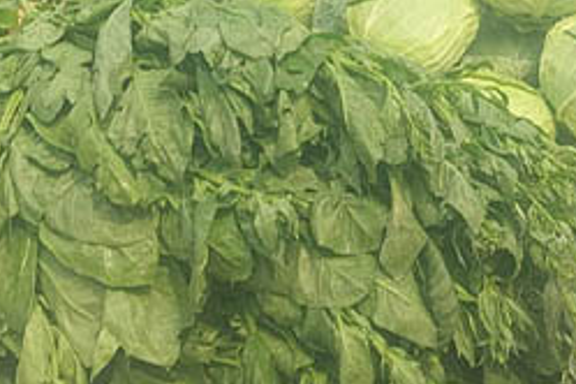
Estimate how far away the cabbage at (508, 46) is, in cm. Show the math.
Endpoints: (464, 57), (537, 80)
True span ≈ 17.3 cm
Span in pixels = √((537 − 464)² + (80 − 57)²) = 77 px
Focal length ≈ 1560 px
Distance = focal length × true span / span in pixels = 1560 × 17.3 / 77 = 350.5 cm
